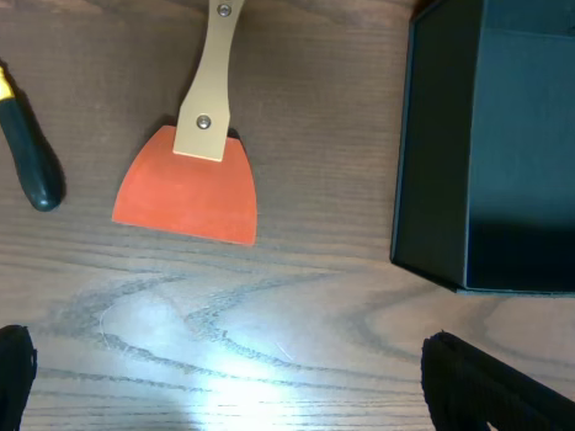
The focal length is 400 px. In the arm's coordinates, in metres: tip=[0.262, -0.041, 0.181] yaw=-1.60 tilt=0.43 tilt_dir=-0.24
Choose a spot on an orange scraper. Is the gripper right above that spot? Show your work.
Orange scraper: at (187, 186)
Going straight down, the gripper lands at: (203, 247)
Gap right in the picture ≈ -0.011 m
Gap up in the picture ≈ 0.044 m
Picture right, in the arm's axes = (cos(yaw), sin(yaw)) = (cos(-1.60), sin(-1.60)) = (-0.029, -1.000)
Picture up, in the arm's axes = (-sin(yaw), cos(yaw)) = (1.000, -0.029)
Move = gap right × picture right + gap up × picture up = -0.011 × (-0.029, -1.000) + 0.044 × (1.000, -0.029) = (0.044, 0.010) m
Target = tip + move = (0.262, -0.041) + (0.044, 0.010) = (0.306, -0.031) m
Distance to move = √(0.044² + 0.010²) = 0.045 m
Lined up (within 0.02 m)? 0.045 ≥ 0.02, so no
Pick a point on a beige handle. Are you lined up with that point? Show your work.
Beige handle: at (205, 115)
Going straight down, the gripper lands at: (203, 247)
Gap right in the picture ≈ -0.001 m
Gap up in the picture ≈ 0.091 m
Picture right, in the arm's axes = (cos(yaw), sin(yaw)) = (cos(-1.60), sin(-1.60)) = (-0.029, -1.000)
Picture up, in the arm's axes = (-sin(yaw), cos(yaw)) = (1.000, -0.029)
Move = gap right × picture right + gap up × picture up = -0.001 × (-0.029, -1.000) + 0.091 × (1.000, -0.029) = (0.091, -0.002) m
Target = tip + move = (0.262, -0.041) + (0.091, -0.002) = (0.353, -0.043) m
Distance to move = √(0.091² + (-0.002)²) = 0.091 m
Lined up (within 0.02 m)? 0.091 ≥ 0.02, so no
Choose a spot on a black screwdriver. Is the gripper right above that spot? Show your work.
Black screwdriver: at (40, 174)
Going straight down, the gripper lands at: (203, 247)
Gap right in the picture ≈ -0.107 m
Gap up in the picture ≈ 0.050 m
Picture right, in the arm's axes = (cos(yaw), sin(yaw)) = (cos(-1.60), sin(-1.60)) = (-0.029, -1.000)
Picture up, in the arm's axes = (-sin(yaw), cos(yaw)) = (1.000, -0.029)
Move = gap right × picture right + gap up × picture up = -0.107 × (-0.029, -1.000) + 0.050 × (1.000, -0.029) = (0.053, 0.106) m
Target = tip + move = (0.262, -0.041) + (0.053, 0.106) = (0.315, 0.065) m
Distance to move = √(0.053² + 0.106²) = 0.119 m
Lined up (within 0.02 m)? 0.119 ≥ 0.02, so no
